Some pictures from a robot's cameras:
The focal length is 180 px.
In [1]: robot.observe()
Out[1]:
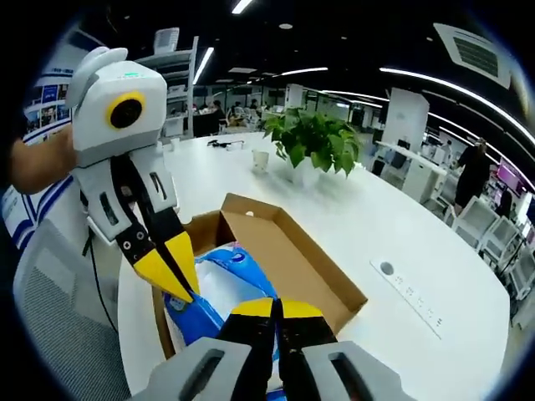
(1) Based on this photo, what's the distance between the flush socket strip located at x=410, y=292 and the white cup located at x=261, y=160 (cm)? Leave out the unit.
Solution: 70.2
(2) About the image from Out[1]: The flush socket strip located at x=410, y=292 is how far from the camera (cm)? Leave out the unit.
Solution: 29.8
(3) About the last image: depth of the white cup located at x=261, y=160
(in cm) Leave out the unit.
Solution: 72.3
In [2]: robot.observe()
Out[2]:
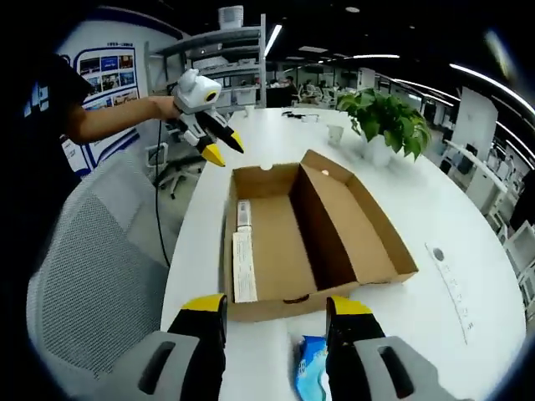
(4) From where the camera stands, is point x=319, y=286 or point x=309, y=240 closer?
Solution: point x=319, y=286
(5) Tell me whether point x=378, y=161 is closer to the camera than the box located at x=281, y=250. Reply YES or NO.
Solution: NO
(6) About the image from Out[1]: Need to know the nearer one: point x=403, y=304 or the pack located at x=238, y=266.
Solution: pack located at x=238, y=266
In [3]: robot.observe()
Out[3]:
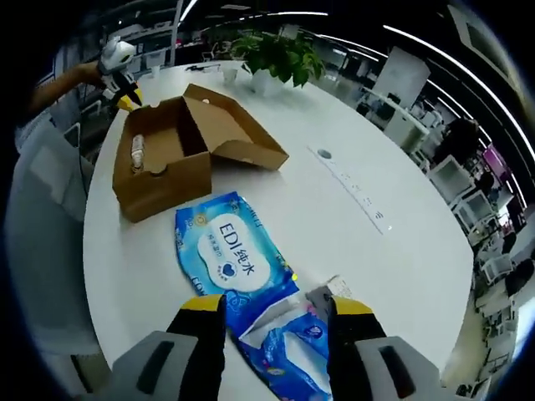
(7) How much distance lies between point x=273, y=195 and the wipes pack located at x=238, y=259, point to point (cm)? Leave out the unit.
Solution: 15.2
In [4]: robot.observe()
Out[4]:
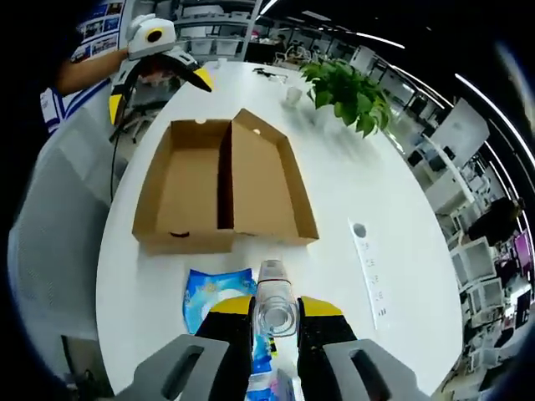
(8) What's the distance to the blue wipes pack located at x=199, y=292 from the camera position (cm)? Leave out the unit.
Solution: 22.4
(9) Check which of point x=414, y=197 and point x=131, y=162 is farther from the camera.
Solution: point x=414, y=197
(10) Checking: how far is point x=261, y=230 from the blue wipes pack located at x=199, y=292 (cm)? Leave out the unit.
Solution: 13.5
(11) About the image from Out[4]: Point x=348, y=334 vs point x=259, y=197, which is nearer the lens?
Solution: point x=348, y=334
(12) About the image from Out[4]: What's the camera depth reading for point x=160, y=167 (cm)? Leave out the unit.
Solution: 29.9
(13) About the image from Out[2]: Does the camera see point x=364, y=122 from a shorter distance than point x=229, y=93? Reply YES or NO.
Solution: YES
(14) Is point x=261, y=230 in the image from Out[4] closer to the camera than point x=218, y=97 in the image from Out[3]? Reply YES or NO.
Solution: YES
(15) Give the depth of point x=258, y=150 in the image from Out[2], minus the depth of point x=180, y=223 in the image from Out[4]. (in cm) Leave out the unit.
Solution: 35.1
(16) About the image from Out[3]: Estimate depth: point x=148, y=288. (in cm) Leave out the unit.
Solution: 18.4
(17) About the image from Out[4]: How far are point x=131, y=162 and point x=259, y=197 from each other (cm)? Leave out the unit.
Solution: 37.3
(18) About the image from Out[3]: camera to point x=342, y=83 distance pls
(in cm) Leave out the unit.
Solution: 400.9
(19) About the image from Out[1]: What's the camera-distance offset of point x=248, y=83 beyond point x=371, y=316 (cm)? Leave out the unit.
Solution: 476.4
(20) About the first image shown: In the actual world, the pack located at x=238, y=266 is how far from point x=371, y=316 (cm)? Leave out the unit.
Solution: 29.1
